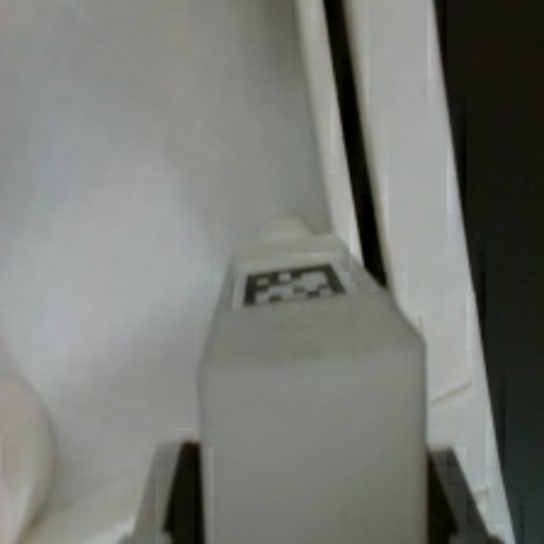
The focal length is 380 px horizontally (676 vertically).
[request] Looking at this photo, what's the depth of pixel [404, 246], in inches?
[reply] ~4.4 inches
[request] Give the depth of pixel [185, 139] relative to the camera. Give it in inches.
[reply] ~5.5 inches
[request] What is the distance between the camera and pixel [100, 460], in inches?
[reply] ~6.3 inches
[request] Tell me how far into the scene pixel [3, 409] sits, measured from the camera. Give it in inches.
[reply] ~5.7 inches
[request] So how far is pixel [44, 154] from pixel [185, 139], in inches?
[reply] ~2.2 inches
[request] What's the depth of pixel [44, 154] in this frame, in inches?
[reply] ~5.9 inches
